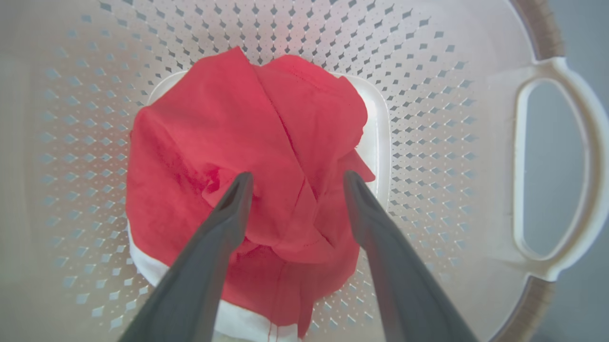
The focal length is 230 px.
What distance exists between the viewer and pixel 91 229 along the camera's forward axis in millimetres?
158

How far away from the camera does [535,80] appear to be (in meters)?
0.13

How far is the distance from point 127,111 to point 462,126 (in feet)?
0.88

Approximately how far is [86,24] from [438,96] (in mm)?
254

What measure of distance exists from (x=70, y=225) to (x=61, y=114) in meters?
0.07

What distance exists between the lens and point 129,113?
7.43 inches

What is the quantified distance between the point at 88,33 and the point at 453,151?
0.27 m

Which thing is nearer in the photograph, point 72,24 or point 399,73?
point 72,24

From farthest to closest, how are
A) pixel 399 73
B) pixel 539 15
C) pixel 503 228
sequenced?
pixel 399 73
pixel 503 228
pixel 539 15

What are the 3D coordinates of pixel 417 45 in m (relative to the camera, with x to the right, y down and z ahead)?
(0.088, -0.091, 0.175)

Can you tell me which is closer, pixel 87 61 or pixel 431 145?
pixel 87 61

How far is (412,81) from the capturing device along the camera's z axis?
210 mm

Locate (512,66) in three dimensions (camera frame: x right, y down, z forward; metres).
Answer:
(0.130, -0.061, 0.139)

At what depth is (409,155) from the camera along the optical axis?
24.3 cm

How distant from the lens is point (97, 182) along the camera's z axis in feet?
0.54

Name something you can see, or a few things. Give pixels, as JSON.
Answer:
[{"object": "clothes", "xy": [238, 143]}]

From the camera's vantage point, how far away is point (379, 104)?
258 mm

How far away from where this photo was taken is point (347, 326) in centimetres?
16.3
